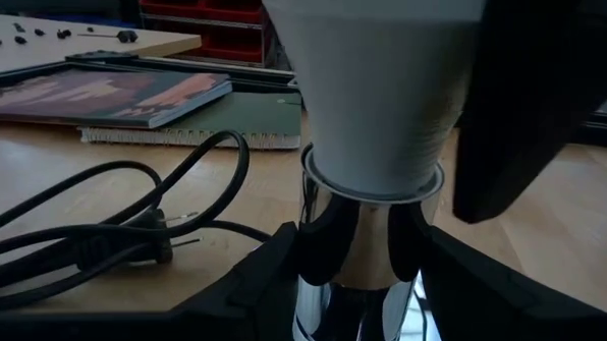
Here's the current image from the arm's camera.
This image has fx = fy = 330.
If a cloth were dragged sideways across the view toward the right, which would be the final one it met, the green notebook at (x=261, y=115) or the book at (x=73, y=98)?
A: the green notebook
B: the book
A
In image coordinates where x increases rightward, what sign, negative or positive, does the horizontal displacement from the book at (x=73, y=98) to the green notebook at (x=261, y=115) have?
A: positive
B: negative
A
